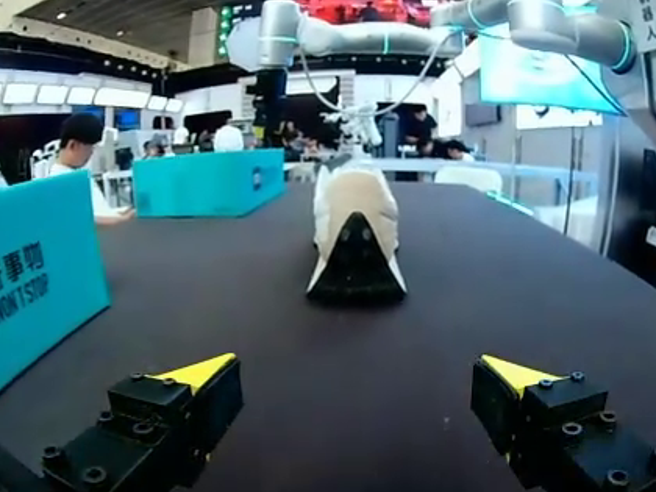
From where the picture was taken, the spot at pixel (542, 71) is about 53.0 inches away.
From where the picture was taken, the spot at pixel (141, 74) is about 257.4 inches away.
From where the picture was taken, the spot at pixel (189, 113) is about 261.1 inches away.
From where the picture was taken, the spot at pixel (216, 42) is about 245.3 inches away.
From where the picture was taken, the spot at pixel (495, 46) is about 57.7 inches away.
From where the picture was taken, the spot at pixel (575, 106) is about 51.0 inches away.
